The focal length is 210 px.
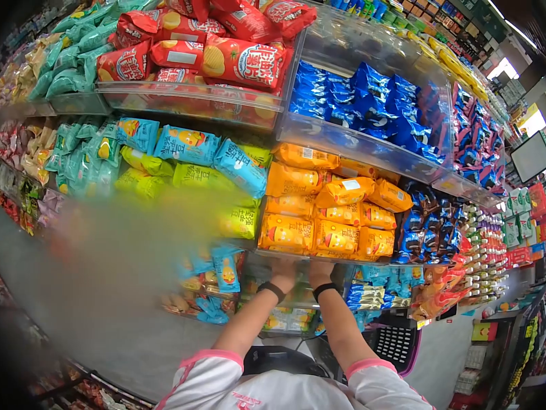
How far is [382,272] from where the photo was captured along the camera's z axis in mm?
548

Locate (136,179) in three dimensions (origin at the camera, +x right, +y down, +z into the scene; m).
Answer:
(-0.244, -0.042, 0.318)

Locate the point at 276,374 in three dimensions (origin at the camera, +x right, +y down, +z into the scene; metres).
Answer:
(0.001, 0.273, 0.258)

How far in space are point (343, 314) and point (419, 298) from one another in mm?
453

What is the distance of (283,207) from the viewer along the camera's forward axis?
1.249 feet

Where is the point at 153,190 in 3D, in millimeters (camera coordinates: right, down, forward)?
(-209, -22, 324)

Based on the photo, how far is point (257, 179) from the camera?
0.333 metres

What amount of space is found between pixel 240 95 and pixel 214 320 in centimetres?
64.2

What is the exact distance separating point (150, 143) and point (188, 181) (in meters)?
0.092

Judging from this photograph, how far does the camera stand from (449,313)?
1.893 feet

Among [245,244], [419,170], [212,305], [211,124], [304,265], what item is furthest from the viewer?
[304,265]

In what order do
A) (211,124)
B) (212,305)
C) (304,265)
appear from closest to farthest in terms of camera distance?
(211,124), (212,305), (304,265)

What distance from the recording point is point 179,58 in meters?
0.209

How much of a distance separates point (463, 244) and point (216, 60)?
85.2 centimetres

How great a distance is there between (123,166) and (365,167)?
0.479m

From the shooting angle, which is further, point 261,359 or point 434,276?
point 434,276

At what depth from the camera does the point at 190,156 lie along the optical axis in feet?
1.001

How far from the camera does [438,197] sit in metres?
0.388

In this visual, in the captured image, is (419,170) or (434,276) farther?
(434,276)

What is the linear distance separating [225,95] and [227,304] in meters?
0.616

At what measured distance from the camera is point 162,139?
0.300m

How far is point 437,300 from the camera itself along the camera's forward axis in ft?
1.571

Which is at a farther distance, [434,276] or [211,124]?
[434,276]
